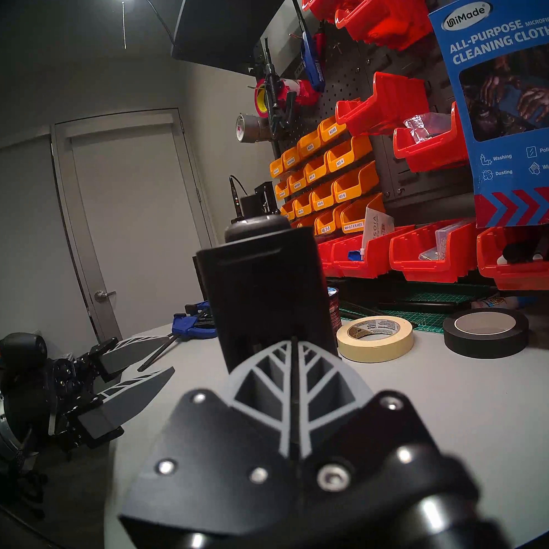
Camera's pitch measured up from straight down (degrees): 82°
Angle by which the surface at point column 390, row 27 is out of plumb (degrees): 88°
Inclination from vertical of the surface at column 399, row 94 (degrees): 7°
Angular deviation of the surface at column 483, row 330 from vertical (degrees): 86°
